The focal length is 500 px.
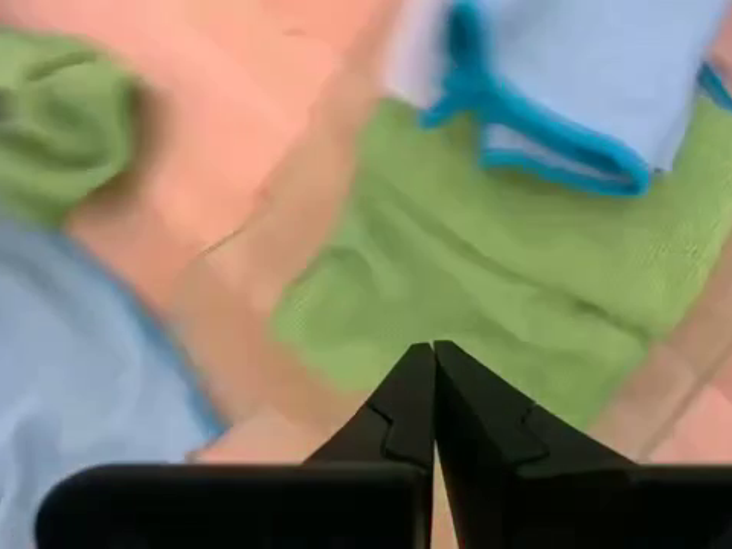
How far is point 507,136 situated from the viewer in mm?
172

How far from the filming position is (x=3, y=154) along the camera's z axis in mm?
292

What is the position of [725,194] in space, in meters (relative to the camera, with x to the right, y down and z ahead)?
(0.127, -0.028, 0.170)

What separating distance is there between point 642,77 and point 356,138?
150 mm

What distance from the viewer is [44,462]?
306mm

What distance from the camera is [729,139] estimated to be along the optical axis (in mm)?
173

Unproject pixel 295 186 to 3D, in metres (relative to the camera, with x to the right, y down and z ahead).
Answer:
(-0.040, -0.050, 0.283)

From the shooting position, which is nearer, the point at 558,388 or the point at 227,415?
the point at 558,388

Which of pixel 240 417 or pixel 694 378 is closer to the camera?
pixel 694 378

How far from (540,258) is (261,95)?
189 mm

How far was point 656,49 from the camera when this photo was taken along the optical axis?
16.1 cm

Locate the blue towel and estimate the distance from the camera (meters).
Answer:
(14, 351), 0.310 meters

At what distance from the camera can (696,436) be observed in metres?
0.223

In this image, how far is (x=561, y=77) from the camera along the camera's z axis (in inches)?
6.16

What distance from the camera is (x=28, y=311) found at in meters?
0.305

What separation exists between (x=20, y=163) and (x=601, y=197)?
1.019 feet

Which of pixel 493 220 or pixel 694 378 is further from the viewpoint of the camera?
pixel 694 378

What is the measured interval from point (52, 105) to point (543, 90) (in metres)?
0.271
